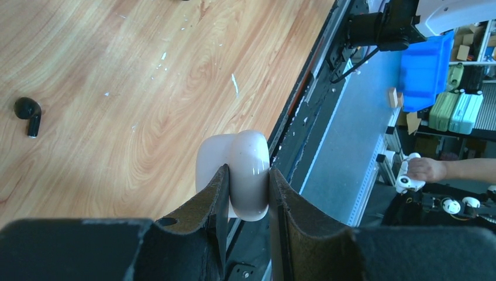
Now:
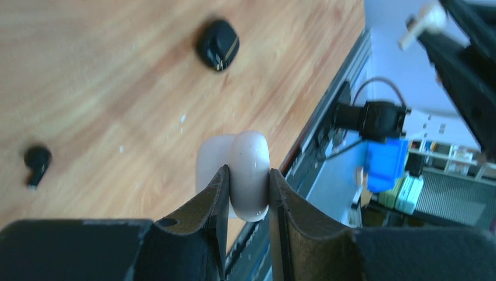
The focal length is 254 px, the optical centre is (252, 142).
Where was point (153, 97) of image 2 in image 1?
[125, 38]
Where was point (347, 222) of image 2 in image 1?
[384, 148]
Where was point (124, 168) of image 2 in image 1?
[117, 112]
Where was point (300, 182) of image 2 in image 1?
[318, 109]
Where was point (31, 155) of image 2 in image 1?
[19, 107]
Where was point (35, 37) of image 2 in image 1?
out of view
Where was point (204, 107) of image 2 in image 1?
[185, 41]
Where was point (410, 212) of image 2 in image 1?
[468, 132]
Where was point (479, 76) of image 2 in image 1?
out of view
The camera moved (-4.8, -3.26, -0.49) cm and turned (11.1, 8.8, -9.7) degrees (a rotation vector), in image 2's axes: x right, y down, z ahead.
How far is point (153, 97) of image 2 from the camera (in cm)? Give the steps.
Same point in image 1: (125, 38)
Lens distortion: small
Without the rotation = (125, 38) rotated by (-11.1, -8.8, 9.7) degrees = (99, 62)
Disparity in x = 99 - 153 = -54 px
Pixels from centre = 99 - 252 = -153 px
Depth = (focal length * move right - pixels from centre * move ahead) / disparity = (254 * (-4.8) - (-153) * (-0.49)) / (-54) = (-1219.2 - 74.97) / (-54) = -1294.17 / (-54) = 24.0 cm
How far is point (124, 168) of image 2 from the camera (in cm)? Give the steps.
Same point in image 1: (117, 112)
Lens distortion: small
Without the rotation = (117, 112) rotated by (-11.1, -8.8, 9.7) degrees = (68, 133)
Disparity in x = 68 - 124 = -56 px
Pixels from centre = 68 - 252 = -184 px
Depth = (focal length * move right - pixels from centre * move ahead) / disparity = (254 * (-4.8) - (-184) * (-0.49)) / (-56) = (-1219.2 - 90.16) / (-56) = -1309.36 / (-56) = 23.4 cm
